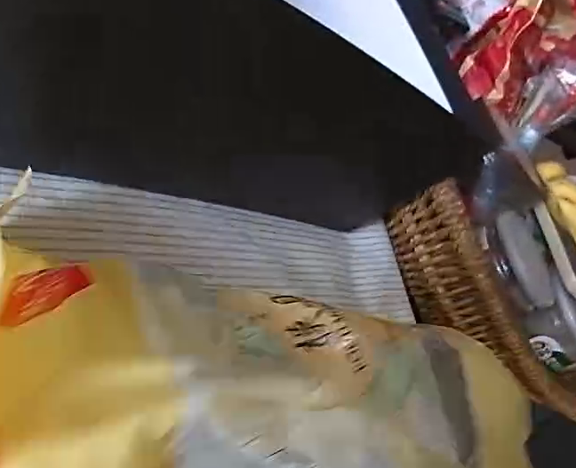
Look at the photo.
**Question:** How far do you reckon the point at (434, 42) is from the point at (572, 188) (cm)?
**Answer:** 27.9

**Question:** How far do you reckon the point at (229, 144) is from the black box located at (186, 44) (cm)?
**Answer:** 7.1

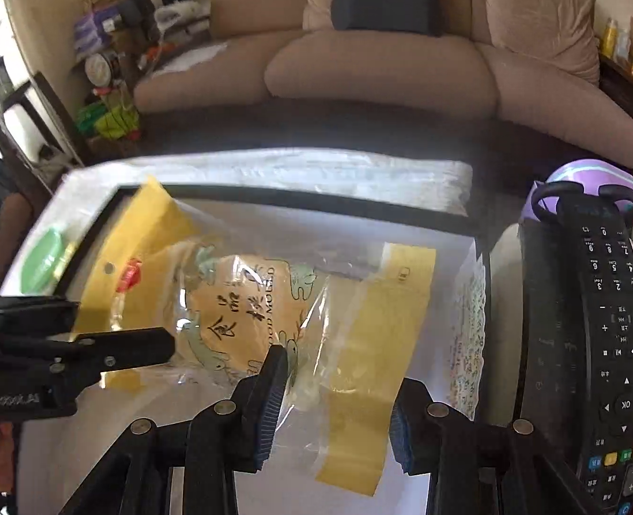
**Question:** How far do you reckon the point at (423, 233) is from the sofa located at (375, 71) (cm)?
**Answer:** 66.2

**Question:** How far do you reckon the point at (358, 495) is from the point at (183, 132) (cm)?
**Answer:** 112.9

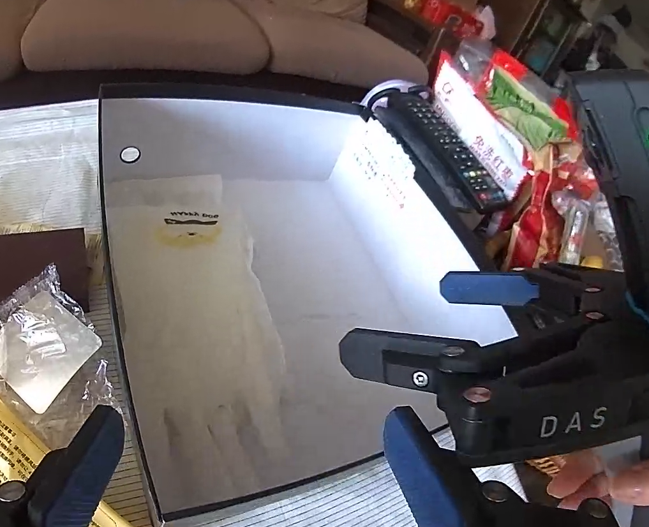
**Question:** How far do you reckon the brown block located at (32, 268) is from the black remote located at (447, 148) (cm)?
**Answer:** 41.6

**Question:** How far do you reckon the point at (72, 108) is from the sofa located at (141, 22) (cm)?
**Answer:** 54.4

